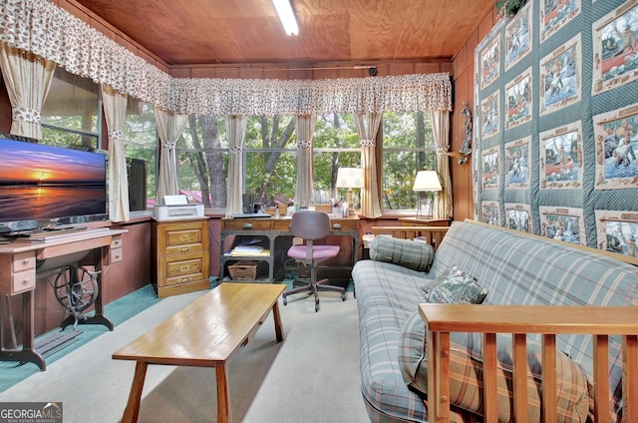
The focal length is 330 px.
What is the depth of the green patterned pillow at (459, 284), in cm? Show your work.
Opposite edges: (422, 288), (486, 289)
Physical span ≈ 34.5 cm
Span in pixels = sqrt((486 - 422)^2 + (289 - 288)^2) = 64 px
Distance from the camera = focal length * physical span / span in pixels = 330 * 34.5 / 64 = 177.9 cm
